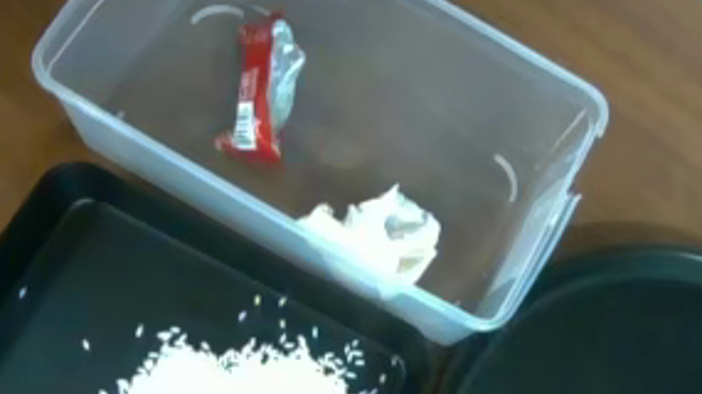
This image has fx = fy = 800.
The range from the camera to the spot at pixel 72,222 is 21.4 in.
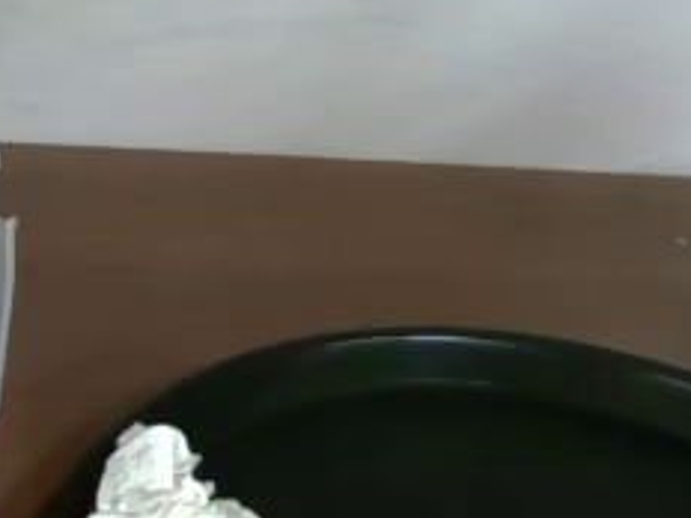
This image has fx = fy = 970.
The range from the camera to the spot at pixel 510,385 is 17.6 in.
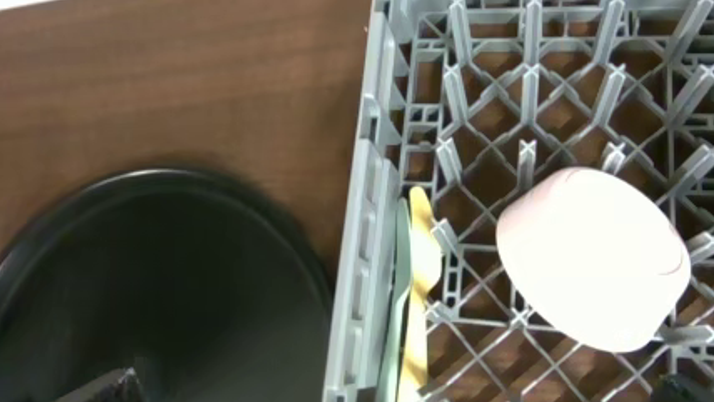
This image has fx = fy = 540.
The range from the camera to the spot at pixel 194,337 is 18.4 in.
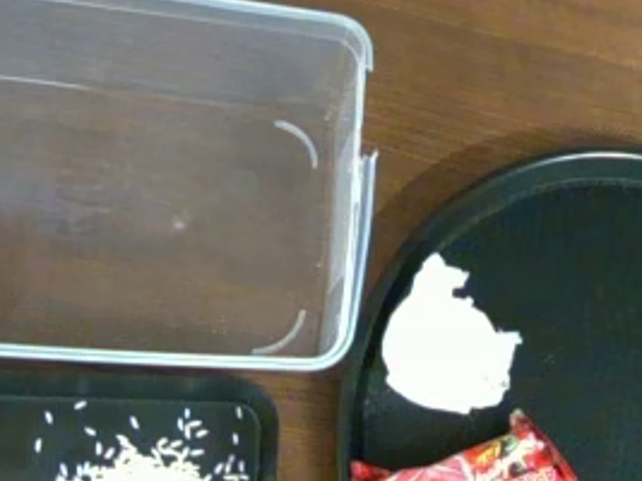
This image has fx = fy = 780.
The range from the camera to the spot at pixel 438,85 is 20.5 in.
